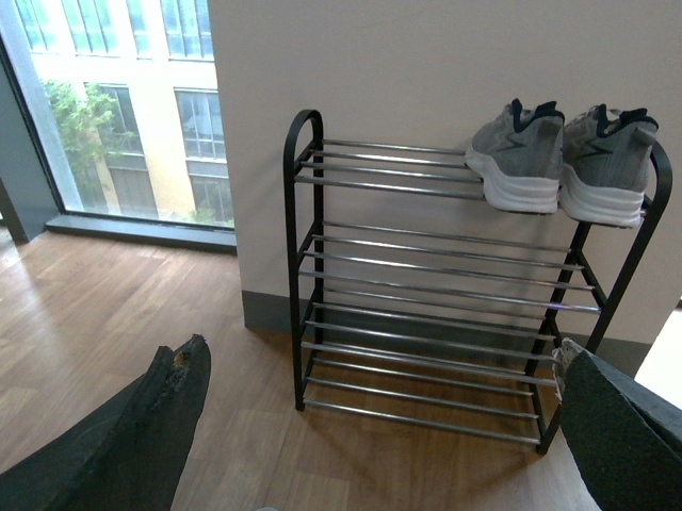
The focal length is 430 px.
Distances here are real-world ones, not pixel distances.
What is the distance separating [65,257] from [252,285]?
30.74 inches

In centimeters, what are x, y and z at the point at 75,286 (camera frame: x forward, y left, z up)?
(119.4, 75.2, -7.2)

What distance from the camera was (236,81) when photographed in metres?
0.686

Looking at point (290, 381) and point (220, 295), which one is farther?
point (220, 295)

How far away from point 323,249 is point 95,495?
0.763 m

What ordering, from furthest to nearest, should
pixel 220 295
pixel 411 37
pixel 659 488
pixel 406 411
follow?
pixel 220 295
pixel 406 411
pixel 411 37
pixel 659 488

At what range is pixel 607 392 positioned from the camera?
0.263 ft

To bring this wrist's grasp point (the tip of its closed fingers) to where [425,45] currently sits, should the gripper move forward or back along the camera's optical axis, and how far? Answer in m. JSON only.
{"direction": "forward", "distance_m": 0.500}

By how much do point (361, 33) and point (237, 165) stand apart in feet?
1.018

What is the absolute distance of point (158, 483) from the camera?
7.8cm

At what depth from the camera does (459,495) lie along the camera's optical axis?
68.3 centimetres

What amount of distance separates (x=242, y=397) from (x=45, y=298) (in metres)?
0.705

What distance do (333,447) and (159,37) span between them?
113.0cm

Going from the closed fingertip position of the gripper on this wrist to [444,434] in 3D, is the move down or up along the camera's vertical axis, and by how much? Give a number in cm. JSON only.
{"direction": "down", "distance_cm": 29.2}

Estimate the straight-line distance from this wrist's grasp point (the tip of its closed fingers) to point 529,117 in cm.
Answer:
44.1

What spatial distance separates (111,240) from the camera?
1.399 meters

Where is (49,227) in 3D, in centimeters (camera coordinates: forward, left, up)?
(144.1, 99.5, 11.7)

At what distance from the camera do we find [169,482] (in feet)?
0.271

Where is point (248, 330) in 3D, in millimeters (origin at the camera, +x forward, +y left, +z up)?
(1011, 218, -164)

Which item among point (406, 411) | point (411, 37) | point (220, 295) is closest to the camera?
point (411, 37)

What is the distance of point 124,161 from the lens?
1.373 meters

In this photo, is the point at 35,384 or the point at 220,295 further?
the point at 220,295

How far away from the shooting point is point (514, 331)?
80.3 cm

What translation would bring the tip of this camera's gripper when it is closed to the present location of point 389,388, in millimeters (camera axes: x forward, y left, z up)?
(738, -87, -229)

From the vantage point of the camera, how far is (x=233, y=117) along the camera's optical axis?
0.720 metres

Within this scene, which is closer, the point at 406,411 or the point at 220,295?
the point at 406,411

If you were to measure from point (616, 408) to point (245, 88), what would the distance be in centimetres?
71.4
